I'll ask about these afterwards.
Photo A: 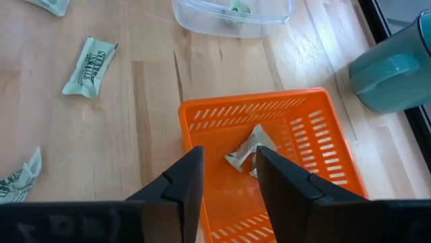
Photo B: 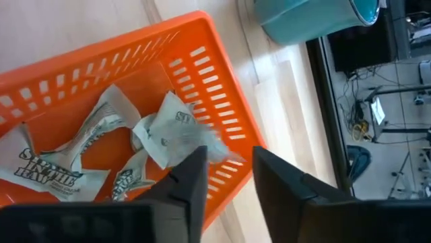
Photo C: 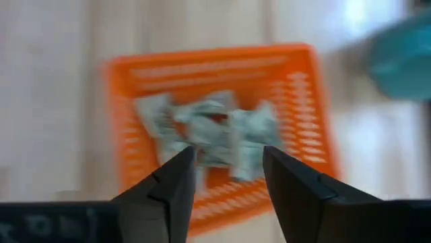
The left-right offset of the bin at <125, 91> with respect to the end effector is 2.8 in to the left.
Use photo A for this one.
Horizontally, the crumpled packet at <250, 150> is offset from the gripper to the right.
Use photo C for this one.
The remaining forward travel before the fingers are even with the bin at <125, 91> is 2.0 in.
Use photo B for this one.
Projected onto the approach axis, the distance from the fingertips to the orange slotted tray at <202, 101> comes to 2.7 in.
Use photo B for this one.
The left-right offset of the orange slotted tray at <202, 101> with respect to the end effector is 0.8 in to the left.
